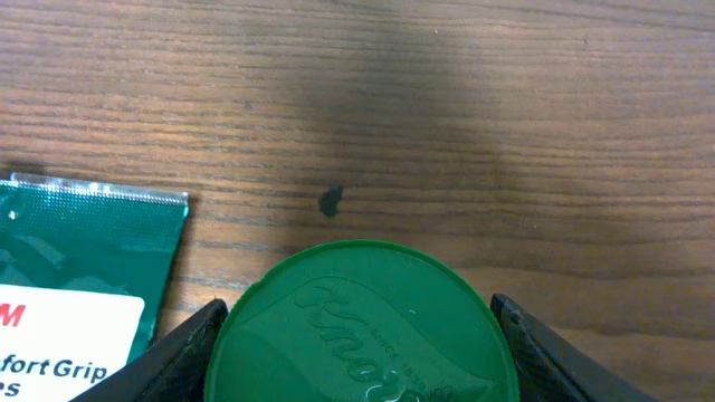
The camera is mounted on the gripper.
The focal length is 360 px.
| point 352,364 depth estimate (millimeters) | 75 |
| distant one of point 54,42, point 22,279 | point 54,42 |
| depth reading for point 427,250 (millimeters) | 171 |
| spatial distance point 22,279 to point 54,42 (millimeters) | 118 |
| range point 517,217 to point 352,364 (millimeters) | 135 |
| point 298,211 depth value (millimeters) | 170 |
